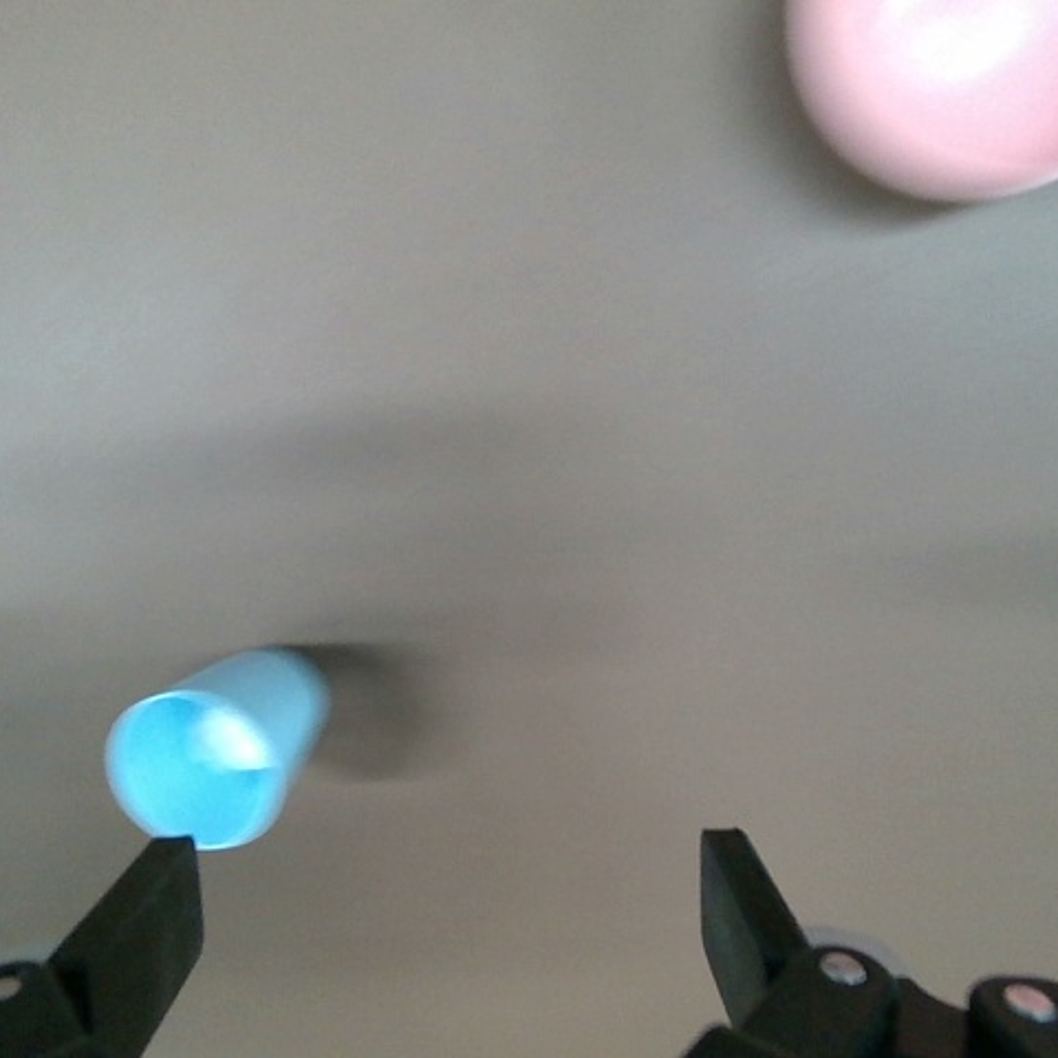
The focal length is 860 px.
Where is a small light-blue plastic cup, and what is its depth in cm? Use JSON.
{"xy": [208, 754], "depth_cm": 41.0}
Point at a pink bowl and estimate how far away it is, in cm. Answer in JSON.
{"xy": [957, 100], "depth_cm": 32.9}
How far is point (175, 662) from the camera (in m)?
0.463
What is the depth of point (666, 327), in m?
0.378
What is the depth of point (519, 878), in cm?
45.9
